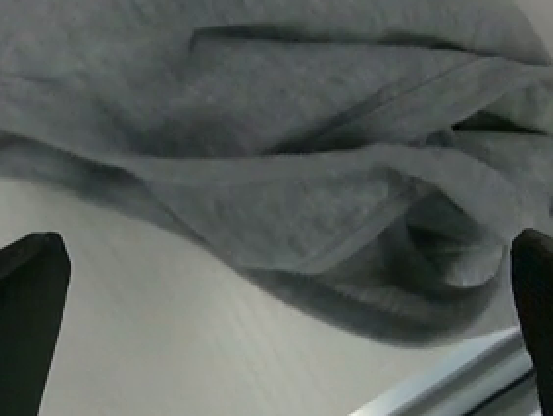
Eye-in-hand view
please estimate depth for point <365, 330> 233 millimeters
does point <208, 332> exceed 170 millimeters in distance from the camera yes
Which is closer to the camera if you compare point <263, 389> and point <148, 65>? point <148, 65>
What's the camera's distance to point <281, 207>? 216 millimeters
